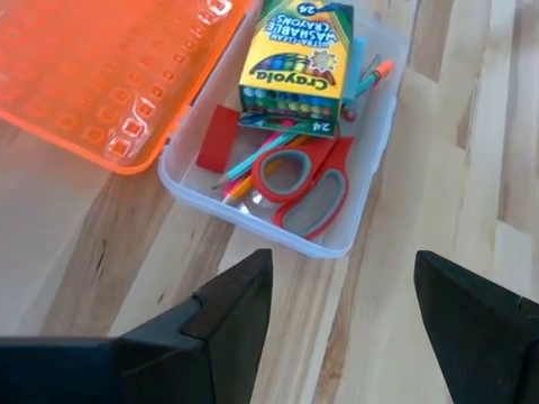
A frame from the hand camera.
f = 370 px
Prompt: From this vantage point, how far off is the yellow crayon pack at (294,61)?
A: 17.8 inches B: 10.4 inches
Response: B

Prompt: By how much, and which way, is the yellow crayon pack at (294,61) off to the side of the gripper?
A: 1.1 inches to the left B: 1.1 inches to the right
Response: A

Prompt: Does the hand have to go higher or lower in its camera image to point at the yellow crayon pack at (294,61)?
A: up B: down
Response: A

